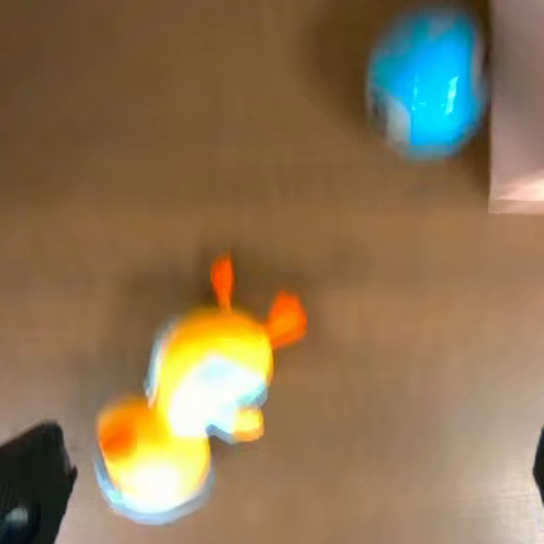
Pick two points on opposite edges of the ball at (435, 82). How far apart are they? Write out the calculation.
Real size ≈ 5.6 cm
Edge pixels: (366, 82), (487, 82)
Size in pixels = 487 - 366 = 121 px
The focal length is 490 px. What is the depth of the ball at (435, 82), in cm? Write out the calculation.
Distance from the camera = focal length * real size / size in pixels = 490 * 5.6 / 121 = 22.7 cm
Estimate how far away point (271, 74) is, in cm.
26.8
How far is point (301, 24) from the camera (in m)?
0.27
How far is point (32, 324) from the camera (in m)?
0.26
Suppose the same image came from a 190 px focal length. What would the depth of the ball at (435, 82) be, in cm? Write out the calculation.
Distance from the camera = focal length * real size / size in pixels = 190 * 5.6 / 121 = 8.8 cm
